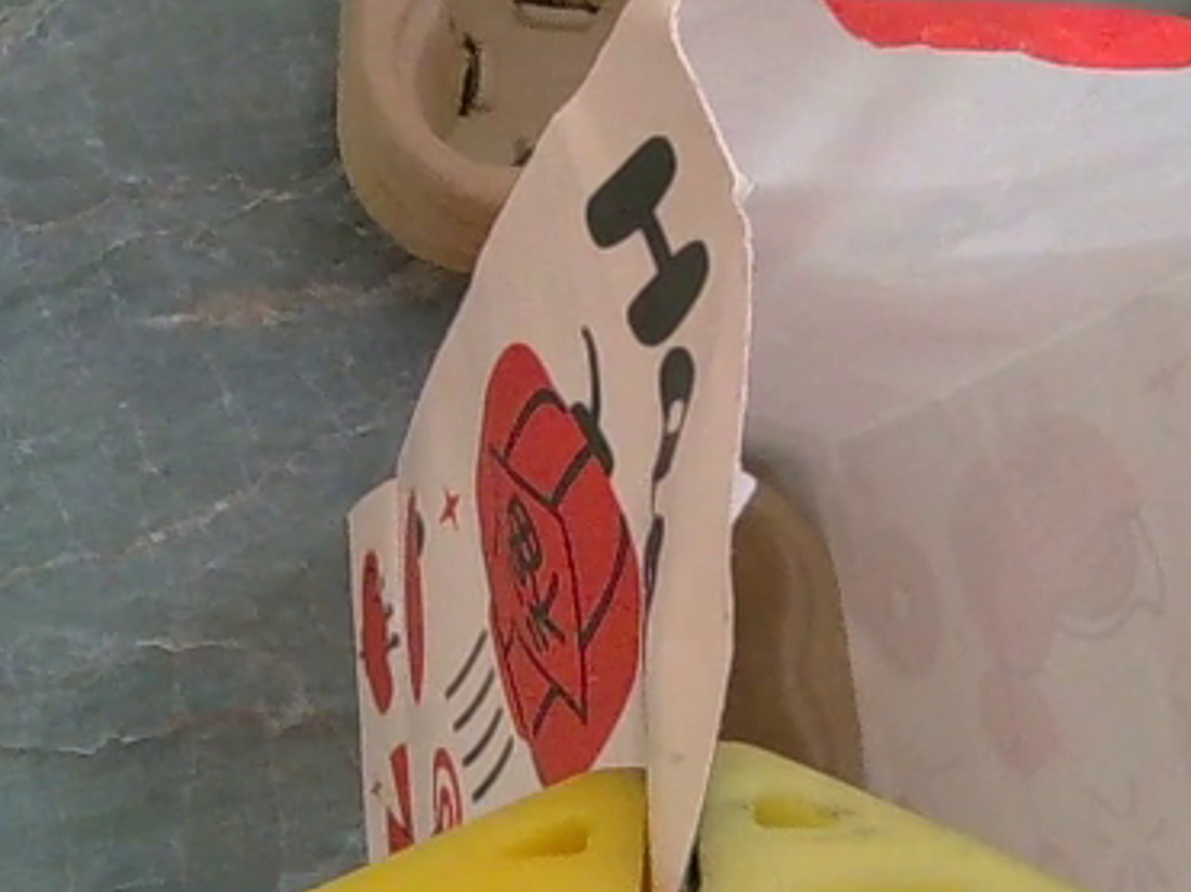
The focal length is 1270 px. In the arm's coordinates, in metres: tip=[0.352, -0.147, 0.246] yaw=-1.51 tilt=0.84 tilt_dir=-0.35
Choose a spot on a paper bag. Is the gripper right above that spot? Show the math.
Paper bag: pixel (1086, 283)
Where the gripper would land: (301, 768)
Gap right in the picture ≈ 0.084 m
Gap up in the picture ≈ 0.070 m
Picture right, in the arm's axes = (cos(yaw), sin(yaw)) = (cos(-1.51), sin(-1.51)) = (0.061, -0.998)
Picture up, in the arm's axes = (-sin(yaw), cos(yaw)) = (0.998, 0.061)
Move = gap right × picture right + gap up × picture up = 0.084 × (0.061, -0.998) + 0.070 × (0.998, 0.061) = (0.075, -0.080) m
New position = tip + move = (0.352, -0.147) + (0.075, -0.080) = (0.427, -0.227) m
Distance to move = √(0.075² + (-0.080)²) = 0.110 m
Lined up (within 0.02 m)? 0.110 ≥ 0.02, so no
